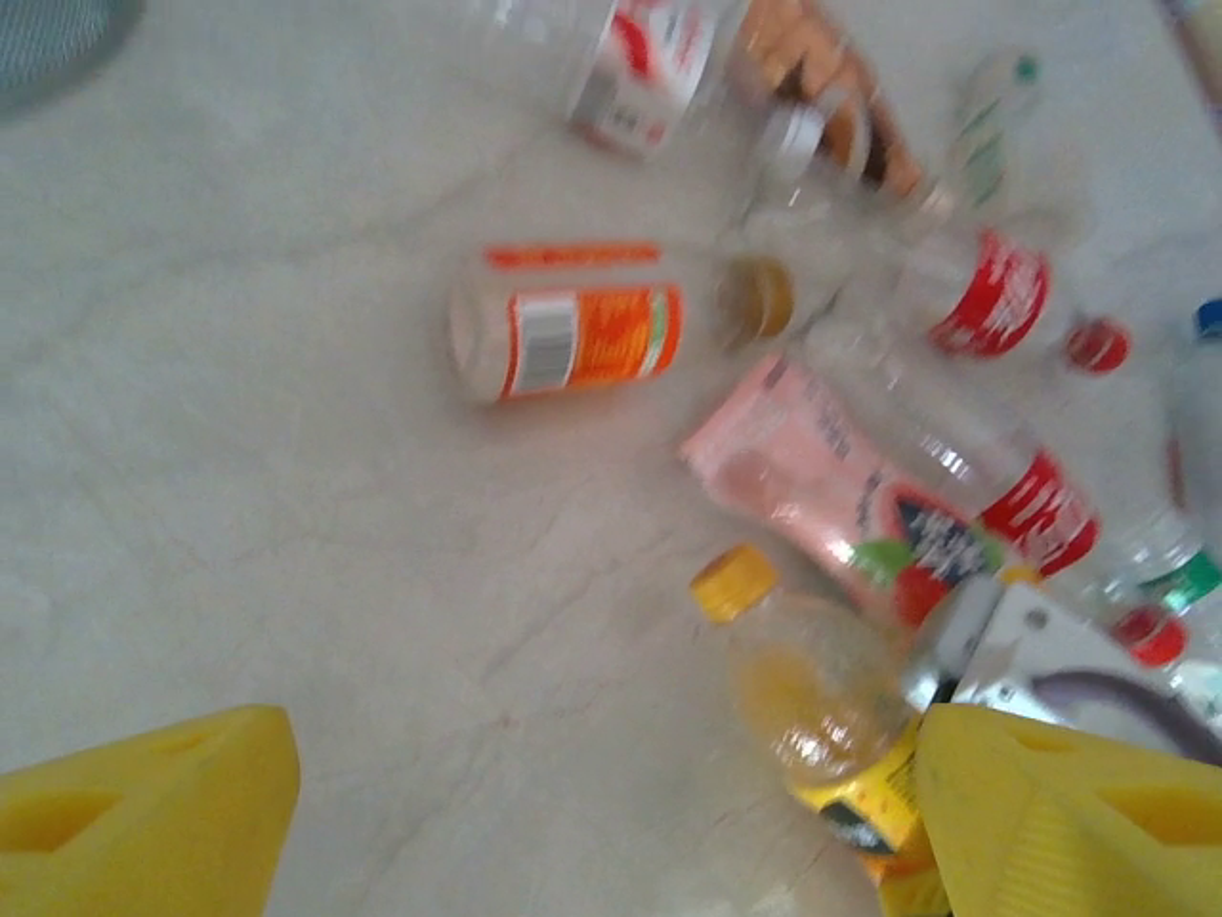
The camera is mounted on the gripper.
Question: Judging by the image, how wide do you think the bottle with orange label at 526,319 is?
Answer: 0.053 m

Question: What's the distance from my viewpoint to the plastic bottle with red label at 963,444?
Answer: 0.349 m

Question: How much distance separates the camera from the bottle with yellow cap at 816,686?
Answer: 0.280 m

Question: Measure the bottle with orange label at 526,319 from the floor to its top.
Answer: 0.062 m

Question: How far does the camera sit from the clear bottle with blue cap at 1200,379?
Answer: 0.495 m

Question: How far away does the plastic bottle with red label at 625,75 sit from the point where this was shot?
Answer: 0.336 m

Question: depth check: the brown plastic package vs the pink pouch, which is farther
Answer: the brown plastic package

